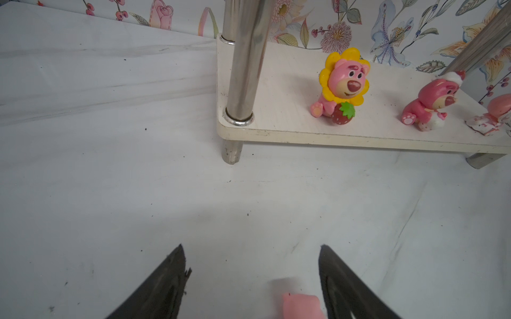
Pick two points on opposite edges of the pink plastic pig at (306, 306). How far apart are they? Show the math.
True size ≈ 2.7 cm
Endpoints: (283, 306), (320, 306)
Apparent size = 320 - 283 = 37 px
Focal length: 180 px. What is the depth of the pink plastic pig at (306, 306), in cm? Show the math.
Distance from the camera = focal length * true size / apparent size = 180 * 2.7 / 37 = 13.1 cm
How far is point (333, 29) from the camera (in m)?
0.48
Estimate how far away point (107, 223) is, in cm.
15.7
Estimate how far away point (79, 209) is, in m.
0.16
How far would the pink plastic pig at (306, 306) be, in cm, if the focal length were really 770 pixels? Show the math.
Distance from the camera = focal length * true size / apparent size = 770 * 2.7 / 37 = 56.2 cm
